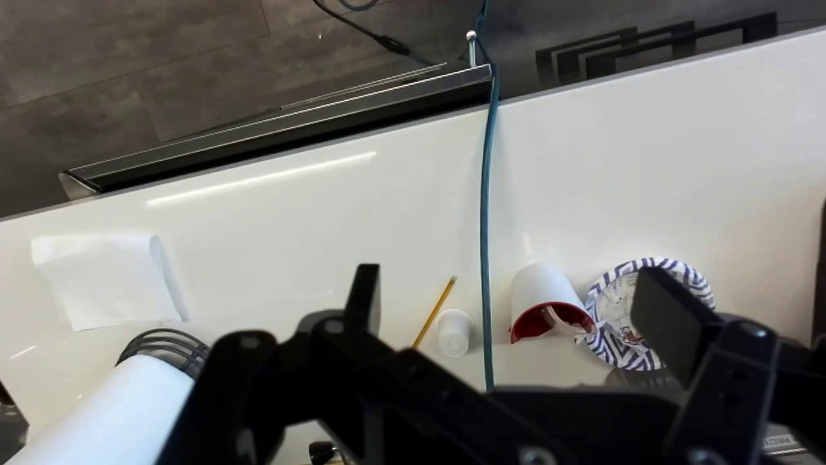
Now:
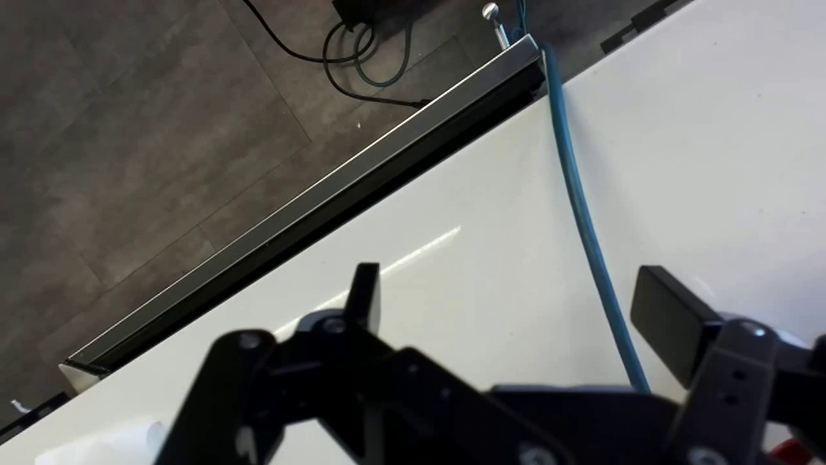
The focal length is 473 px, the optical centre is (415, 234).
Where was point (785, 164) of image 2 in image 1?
[585, 186]
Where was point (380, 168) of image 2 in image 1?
[369, 111]
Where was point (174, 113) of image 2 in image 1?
out of view
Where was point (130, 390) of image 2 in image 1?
[137, 208]
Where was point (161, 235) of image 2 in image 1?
[86, 70]
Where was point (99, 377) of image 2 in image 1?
[95, 192]
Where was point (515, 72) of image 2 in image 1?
[470, 83]
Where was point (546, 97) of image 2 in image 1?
[486, 111]
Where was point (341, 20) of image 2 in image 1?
out of view
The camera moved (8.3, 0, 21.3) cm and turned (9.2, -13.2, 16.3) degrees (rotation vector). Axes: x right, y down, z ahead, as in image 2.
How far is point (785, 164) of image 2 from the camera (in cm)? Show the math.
In image 1: (585, 186)
Lens distortion: small
Corrected for the turn = (585, 186) rotated by (-9.2, 13.2, -16.3) degrees = (705, 193)
Disparity in x = 705 − 785 = -80 px
Pixels from centre = 705 − 415 = 290 px
Depth = (focal length × move right − pixels from centre × move ahead) ÷ disparity = (473 × 8.3 − 290 × 21.3) ÷ (-80) = (3925.9 − 6177) ÷ (-80) = -2251.1 ÷ (-80) = 28.1 cm
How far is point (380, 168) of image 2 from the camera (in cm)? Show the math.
In image 1: (369, 111)
Lens distortion: small
Corrected for the turn = (369, 111) rotated by (-9.2, 13.2, -16.3) degrees = (456, 191)
Disparity in x = 456 − 380 = 76 px
Pixels from centre = 456 − 415 = 41 px
Depth = (focal length × move right − pixels from centre × move ahead) ÷ disparity = (473 × 8.3 − 41 × 21.3) ÷ 76 = (3925.9 − 873.3) ÷ 76 = 3052.6 ÷ 76 = 40.2 cm
